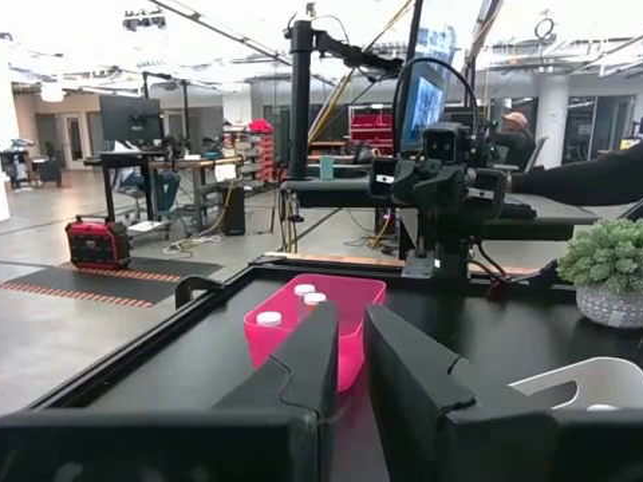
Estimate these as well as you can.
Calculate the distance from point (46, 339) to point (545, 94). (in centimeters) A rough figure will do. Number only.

437

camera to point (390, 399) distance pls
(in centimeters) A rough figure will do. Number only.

8

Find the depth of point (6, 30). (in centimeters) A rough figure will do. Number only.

391

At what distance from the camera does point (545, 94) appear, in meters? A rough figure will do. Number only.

4.05

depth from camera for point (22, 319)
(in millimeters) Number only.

2316

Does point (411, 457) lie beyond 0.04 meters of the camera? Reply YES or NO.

YES

